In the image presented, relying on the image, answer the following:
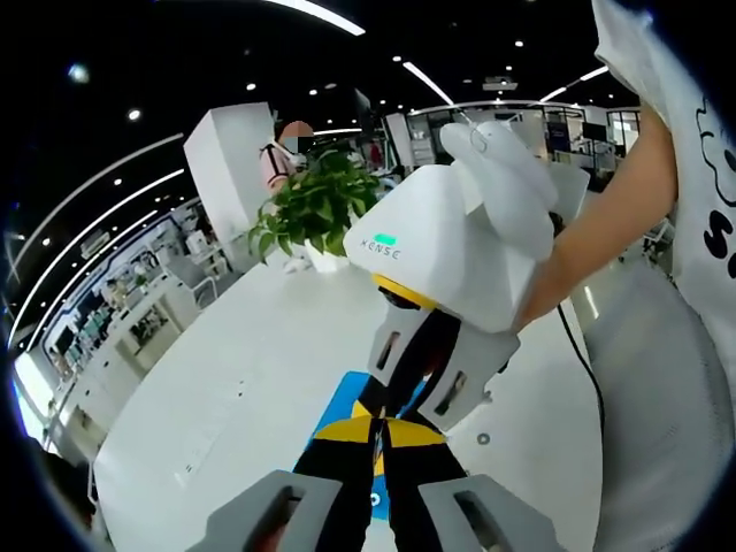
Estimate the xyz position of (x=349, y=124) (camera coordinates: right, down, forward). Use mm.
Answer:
(-685, -3702, 4223)

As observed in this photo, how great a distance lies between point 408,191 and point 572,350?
0.371 m

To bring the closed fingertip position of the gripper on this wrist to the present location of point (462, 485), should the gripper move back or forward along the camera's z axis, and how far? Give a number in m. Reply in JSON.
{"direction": "back", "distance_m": 0.067}

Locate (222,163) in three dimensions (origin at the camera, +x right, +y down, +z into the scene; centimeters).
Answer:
(-180.6, -152.1, 202.1)

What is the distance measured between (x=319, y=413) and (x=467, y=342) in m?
0.300

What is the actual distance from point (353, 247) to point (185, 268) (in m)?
2.685

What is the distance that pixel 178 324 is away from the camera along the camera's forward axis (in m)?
2.061

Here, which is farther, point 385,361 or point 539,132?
point 539,132

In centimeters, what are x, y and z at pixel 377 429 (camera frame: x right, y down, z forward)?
(-0.2, 6.4, 10.6)

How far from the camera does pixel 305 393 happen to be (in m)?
0.373

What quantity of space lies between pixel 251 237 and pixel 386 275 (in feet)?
2.174

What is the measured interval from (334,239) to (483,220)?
56.6 centimetres

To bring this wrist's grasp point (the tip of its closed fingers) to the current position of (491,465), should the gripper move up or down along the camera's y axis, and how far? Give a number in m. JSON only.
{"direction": "down", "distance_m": 0.133}

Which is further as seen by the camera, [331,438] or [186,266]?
[186,266]

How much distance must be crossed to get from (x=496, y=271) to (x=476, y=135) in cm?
5.0

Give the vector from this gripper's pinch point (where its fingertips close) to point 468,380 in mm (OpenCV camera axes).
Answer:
(42, -15, 1)

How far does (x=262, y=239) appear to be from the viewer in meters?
0.571

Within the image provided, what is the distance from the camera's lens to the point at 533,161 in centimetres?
6.0

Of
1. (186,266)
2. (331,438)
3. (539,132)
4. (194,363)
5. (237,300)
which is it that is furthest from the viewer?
(539,132)

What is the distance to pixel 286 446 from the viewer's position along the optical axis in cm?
29.2

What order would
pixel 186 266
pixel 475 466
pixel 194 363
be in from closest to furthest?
pixel 475 466
pixel 194 363
pixel 186 266

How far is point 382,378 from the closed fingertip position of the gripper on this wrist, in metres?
0.036

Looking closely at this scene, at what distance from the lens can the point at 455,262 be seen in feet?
0.241

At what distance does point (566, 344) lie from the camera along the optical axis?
0.972 ft

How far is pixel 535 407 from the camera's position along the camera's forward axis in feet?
0.799

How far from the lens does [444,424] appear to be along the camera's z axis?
4.72 inches

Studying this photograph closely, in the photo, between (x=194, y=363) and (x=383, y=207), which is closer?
(x=383, y=207)
